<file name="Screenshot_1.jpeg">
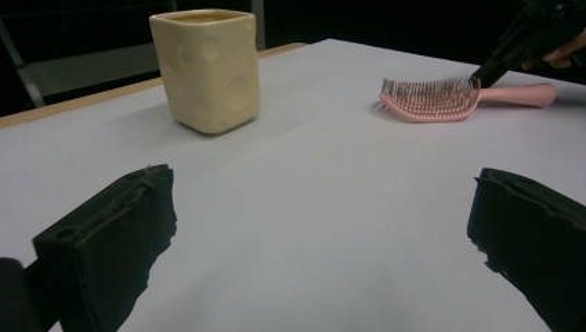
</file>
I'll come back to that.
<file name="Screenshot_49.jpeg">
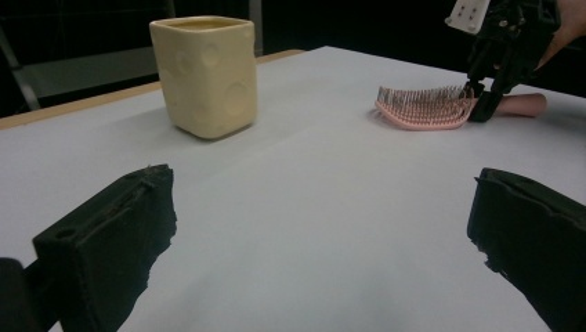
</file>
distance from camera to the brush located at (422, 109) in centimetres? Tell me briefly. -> Depth: 37.7cm.
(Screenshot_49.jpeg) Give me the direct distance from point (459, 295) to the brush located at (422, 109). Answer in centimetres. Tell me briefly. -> Looks like 25.7cm.
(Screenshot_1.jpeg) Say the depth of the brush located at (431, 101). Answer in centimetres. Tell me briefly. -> Estimated at 36.3cm.
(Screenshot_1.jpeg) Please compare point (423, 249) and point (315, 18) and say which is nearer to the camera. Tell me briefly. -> Point (423, 249) is the nearer one.
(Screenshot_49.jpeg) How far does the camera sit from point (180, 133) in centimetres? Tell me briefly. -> Approximately 33.3cm.
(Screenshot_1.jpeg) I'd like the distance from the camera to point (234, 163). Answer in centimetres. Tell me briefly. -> Somewhere near 27.6cm.
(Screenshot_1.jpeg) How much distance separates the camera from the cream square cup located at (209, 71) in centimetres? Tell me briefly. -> Roughly 27.4cm.
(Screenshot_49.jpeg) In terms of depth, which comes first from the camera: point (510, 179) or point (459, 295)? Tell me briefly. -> Going with point (510, 179).
